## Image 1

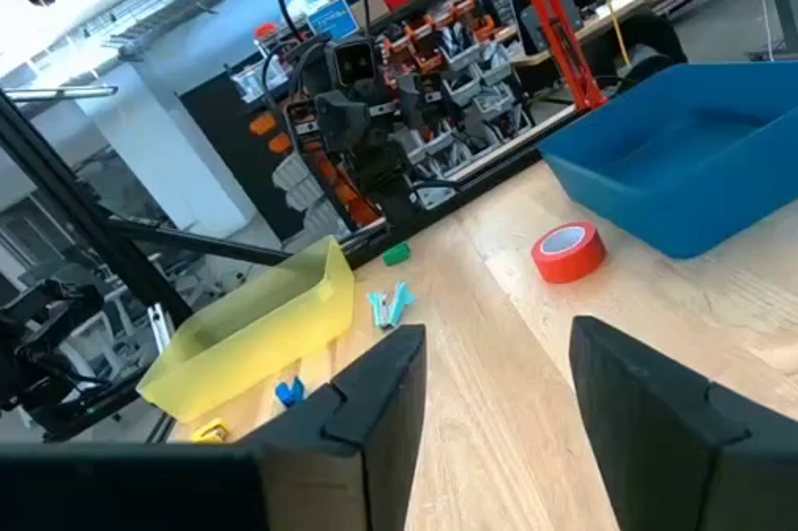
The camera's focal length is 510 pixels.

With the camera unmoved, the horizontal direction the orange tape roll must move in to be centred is left.
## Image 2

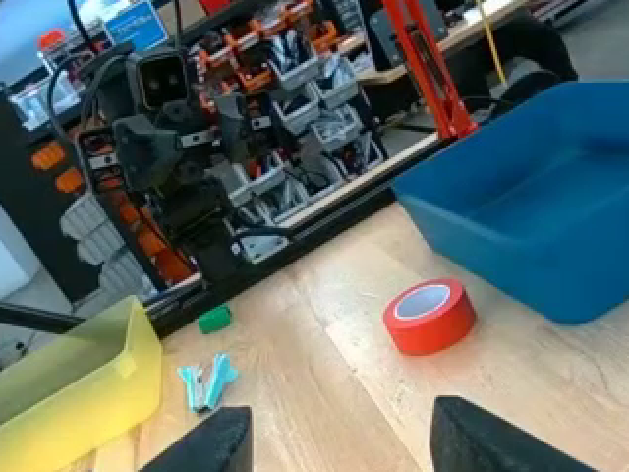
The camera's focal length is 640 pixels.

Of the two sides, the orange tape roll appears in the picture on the right.
